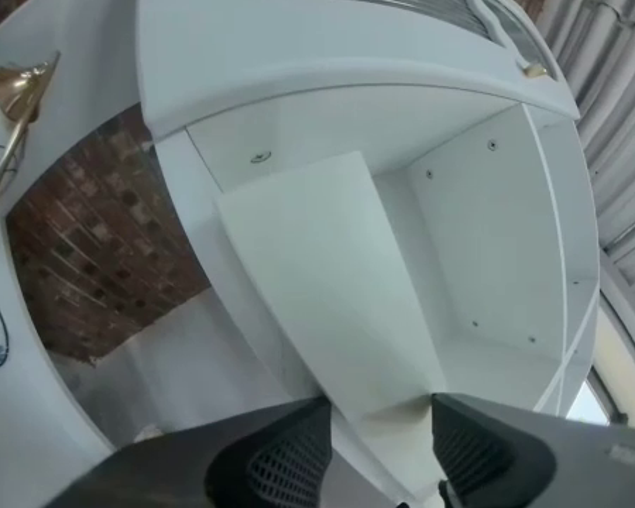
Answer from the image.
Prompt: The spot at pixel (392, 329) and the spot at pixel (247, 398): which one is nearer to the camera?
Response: The spot at pixel (392, 329).

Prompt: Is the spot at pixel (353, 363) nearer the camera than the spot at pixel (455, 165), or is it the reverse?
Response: The spot at pixel (353, 363).

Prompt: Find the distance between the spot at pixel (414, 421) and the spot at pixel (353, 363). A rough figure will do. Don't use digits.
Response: Five centimetres.

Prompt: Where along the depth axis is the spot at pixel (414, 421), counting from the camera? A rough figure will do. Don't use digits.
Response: Eight centimetres.

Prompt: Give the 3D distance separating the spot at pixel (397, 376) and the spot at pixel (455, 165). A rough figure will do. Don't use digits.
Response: Thirty centimetres.

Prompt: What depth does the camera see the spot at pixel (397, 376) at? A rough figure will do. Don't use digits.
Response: Eight centimetres.

